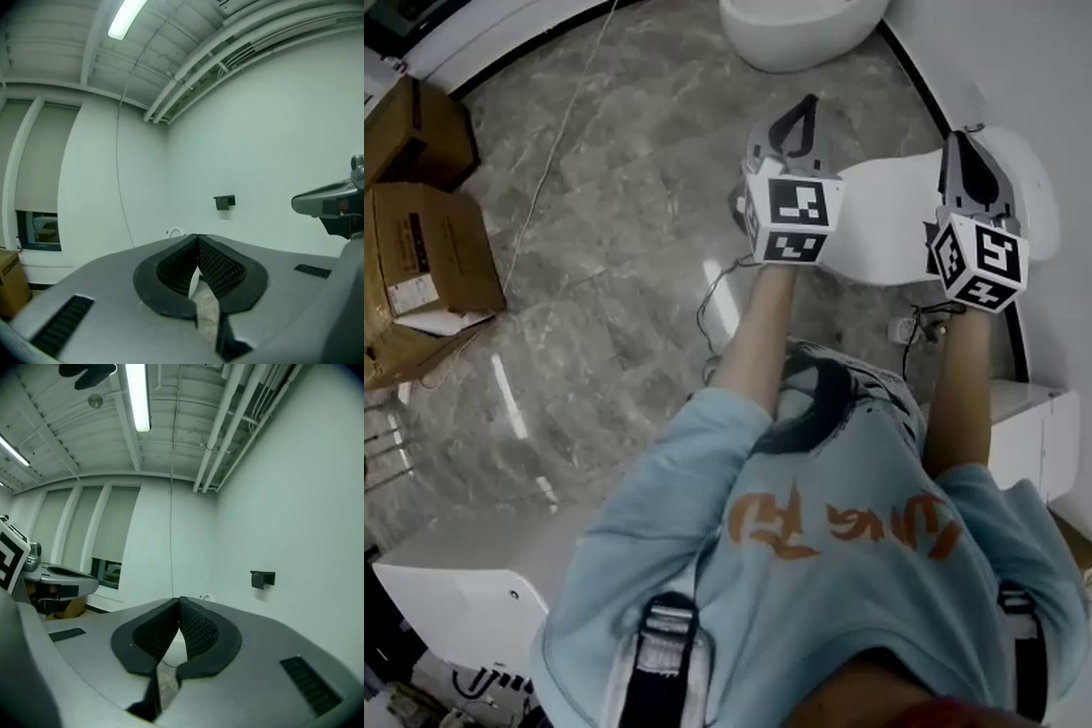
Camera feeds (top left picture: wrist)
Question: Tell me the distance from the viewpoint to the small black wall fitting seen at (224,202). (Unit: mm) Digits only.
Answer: 963

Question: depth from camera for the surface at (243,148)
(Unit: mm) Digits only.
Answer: 925

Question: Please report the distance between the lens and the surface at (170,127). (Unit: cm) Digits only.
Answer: 204.0

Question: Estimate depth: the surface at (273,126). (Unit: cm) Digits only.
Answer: 69.4

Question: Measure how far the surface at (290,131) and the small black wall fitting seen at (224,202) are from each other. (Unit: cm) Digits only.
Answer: 84.5

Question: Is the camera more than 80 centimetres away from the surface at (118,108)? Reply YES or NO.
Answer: YES

